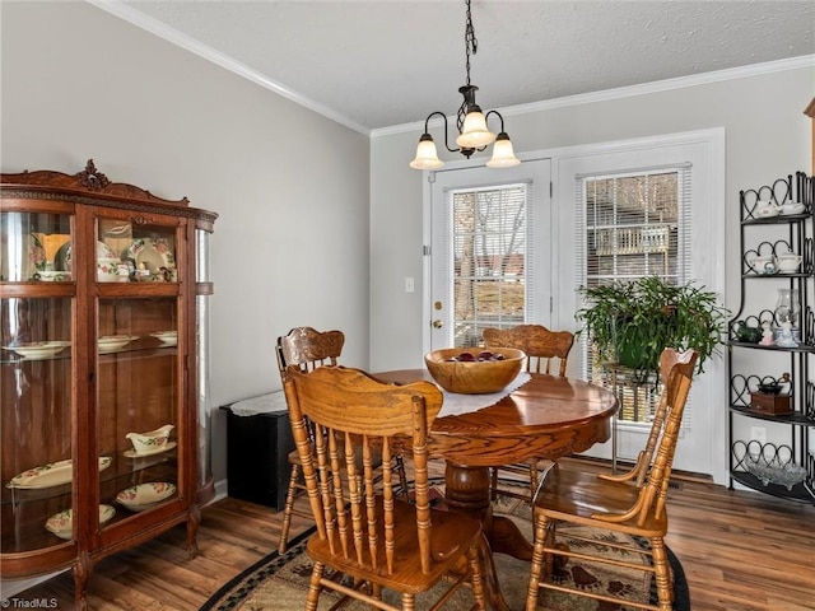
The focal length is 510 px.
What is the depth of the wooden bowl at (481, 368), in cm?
185.8
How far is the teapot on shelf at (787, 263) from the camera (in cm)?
278.1
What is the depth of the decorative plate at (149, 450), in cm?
216.0
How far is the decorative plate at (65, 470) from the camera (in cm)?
184.3
